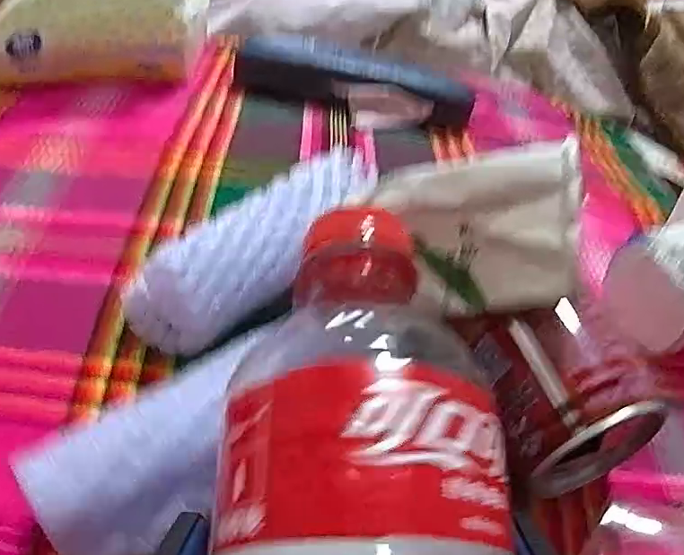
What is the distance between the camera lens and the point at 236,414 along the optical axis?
103 mm

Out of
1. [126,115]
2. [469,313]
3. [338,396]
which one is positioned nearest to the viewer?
[338,396]

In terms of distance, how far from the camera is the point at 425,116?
1.044 feet

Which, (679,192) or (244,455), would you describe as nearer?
(244,455)

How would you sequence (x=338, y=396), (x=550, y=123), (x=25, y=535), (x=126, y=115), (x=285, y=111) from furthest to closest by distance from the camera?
(x=550, y=123) → (x=285, y=111) → (x=126, y=115) → (x=25, y=535) → (x=338, y=396)

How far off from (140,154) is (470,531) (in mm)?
229

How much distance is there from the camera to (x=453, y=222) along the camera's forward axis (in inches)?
6.27

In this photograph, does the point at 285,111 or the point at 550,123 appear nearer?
the point at 285,111

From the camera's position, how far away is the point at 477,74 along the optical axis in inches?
25.15

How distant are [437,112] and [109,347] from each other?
0.23m

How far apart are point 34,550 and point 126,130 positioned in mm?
214

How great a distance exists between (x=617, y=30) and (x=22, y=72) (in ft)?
2.69

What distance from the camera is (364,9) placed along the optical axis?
54.0 centimetres

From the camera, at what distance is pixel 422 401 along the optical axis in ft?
0.31

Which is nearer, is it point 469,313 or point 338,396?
point 338,396

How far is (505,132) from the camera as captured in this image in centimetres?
34.4

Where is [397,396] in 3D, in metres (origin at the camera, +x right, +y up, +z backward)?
(0.010, -0.021, -0.094)

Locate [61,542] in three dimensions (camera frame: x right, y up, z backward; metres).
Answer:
(-0.062, -0.055, -0.098)

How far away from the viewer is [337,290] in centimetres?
12.6

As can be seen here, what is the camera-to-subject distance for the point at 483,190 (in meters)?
0.15

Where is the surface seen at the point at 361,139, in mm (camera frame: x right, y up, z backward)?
(10, 76, -296)

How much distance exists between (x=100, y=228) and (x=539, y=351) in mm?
168

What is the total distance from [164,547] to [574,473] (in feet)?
0.38
